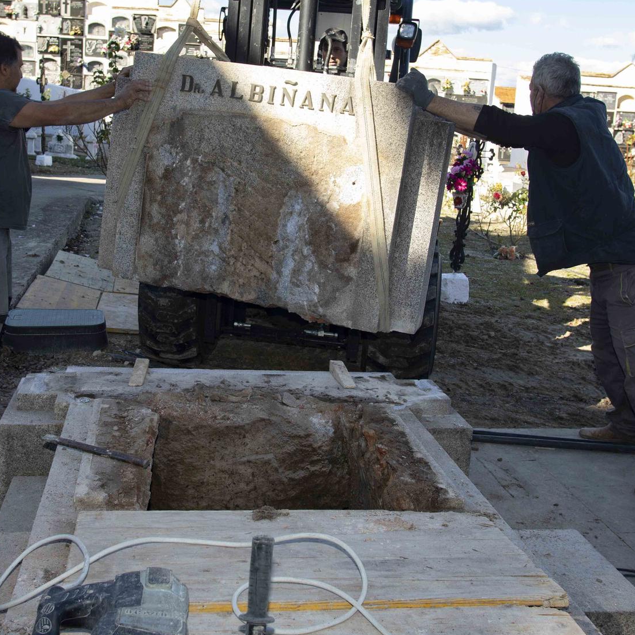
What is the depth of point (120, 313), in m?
5.285
